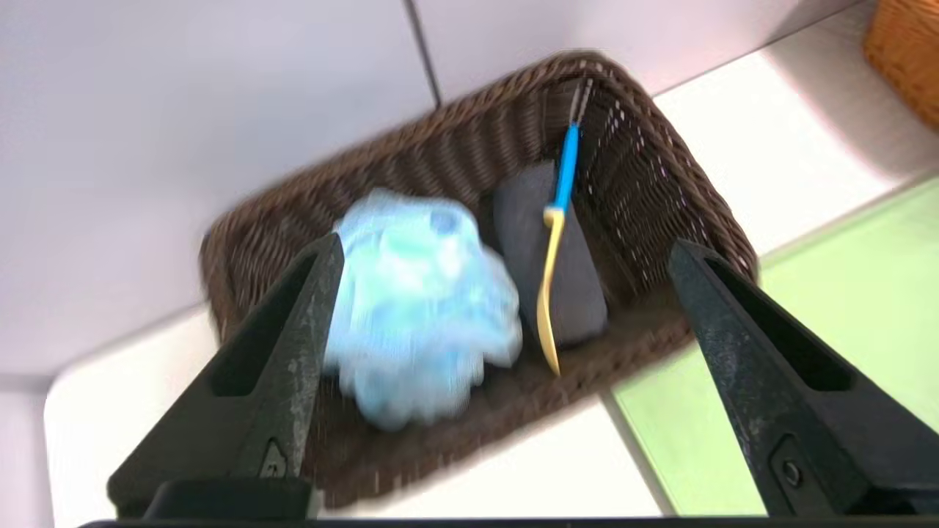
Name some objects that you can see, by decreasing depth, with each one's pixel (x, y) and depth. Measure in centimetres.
- green mat: [867, 284]; 34.1 cm
- brown wicker basket: [640, 189]; 31.6 cm
- blue and yellow fork: [554, 213]; 31.4 cm
- dark gray pouch: [578, 306]; 30.0 cm
- light blue plastic bag: [422, 305]; 25.3 cm

